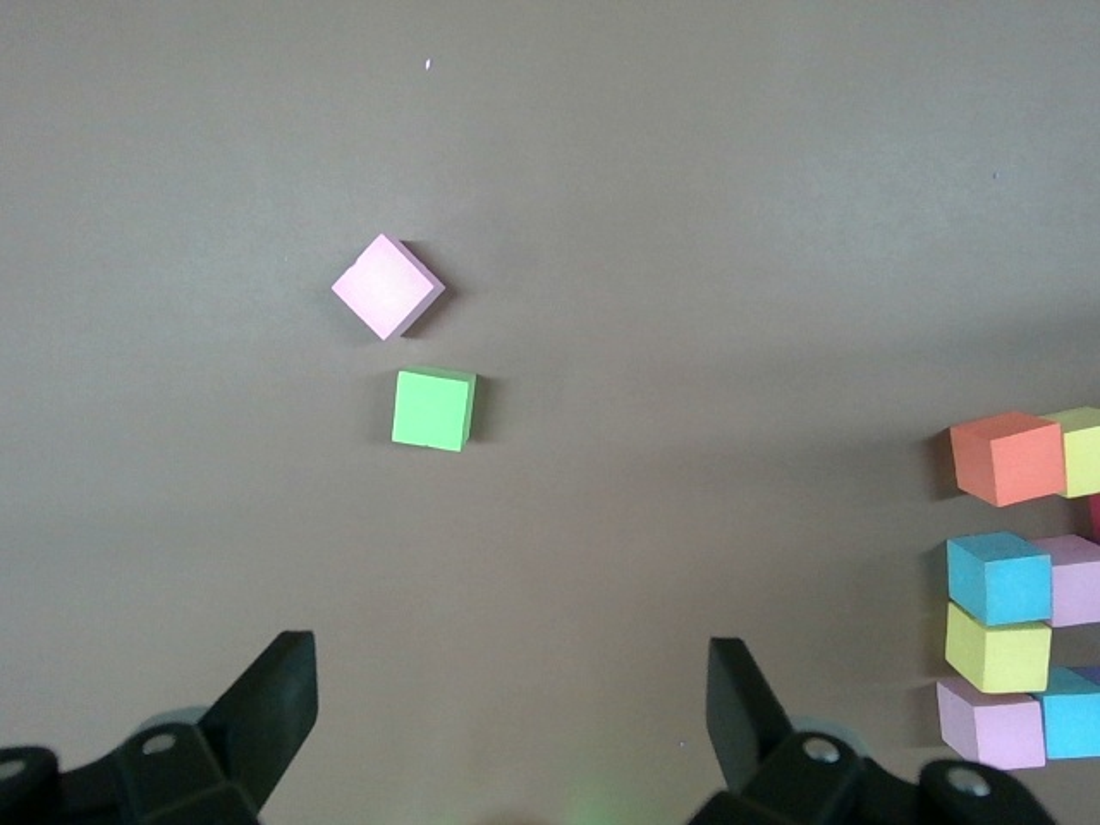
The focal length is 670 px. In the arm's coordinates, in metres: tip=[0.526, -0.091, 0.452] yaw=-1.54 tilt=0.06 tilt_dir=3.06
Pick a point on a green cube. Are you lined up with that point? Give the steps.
Green cube: pixel (433, 411)
Spot straight below the gripper: (547, 416)
Gap right in the image ≈ -0.094 m
Gap up in the image ≈ 0.014 m
Image right, in the arm's axes = (cos(yaw), sin(yaw)) = (cos(-1.54), sin(-1.54)) = (0.031, -1.000)
Image up, in the arm's axes = (-sin(yaw), cos(yaw)) = (1.000, 0.031)
Move = gap right * image right + gap up * image up = -0.094 * (0.031, -1.000) + 0.014 * (1.000, 0.031) = (0.011, 0.094) m
Goal = tip + move = (0.526, -0.091) + (0.011, 0.094) = (0.537, 0.003) m
Length of the move = sqrt(0.011^2 + 0.094^2) = 0.095 m
Lined up (within 0.02 m)? 0.095 >= 0.02, so no
